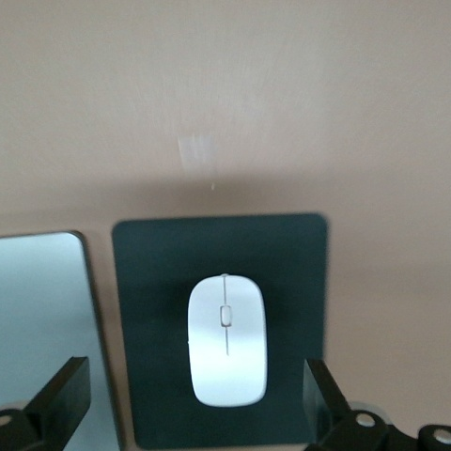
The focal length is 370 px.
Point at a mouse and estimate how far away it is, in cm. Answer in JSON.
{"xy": [227, 317], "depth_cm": 27.1}
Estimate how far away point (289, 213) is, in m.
0.27
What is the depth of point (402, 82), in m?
0.25
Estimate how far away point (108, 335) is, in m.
0.29
